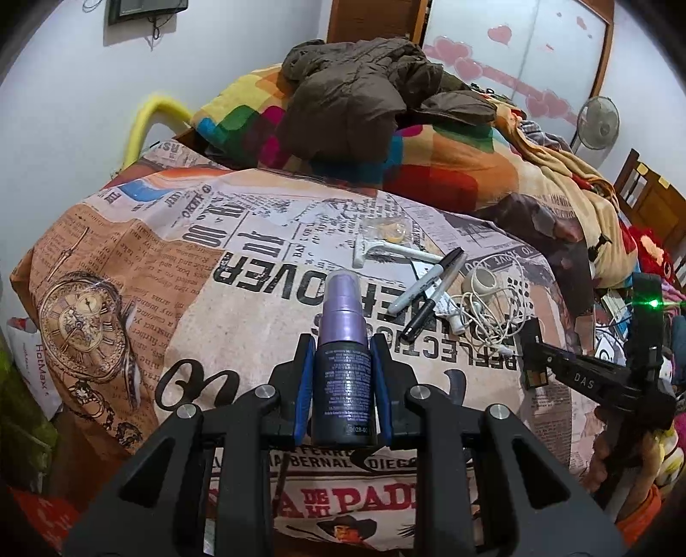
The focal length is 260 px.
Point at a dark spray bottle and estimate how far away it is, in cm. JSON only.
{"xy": [344, 420], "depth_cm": 8.4}
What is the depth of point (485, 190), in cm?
40.9
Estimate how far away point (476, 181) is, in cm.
41.2
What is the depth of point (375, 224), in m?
0.316
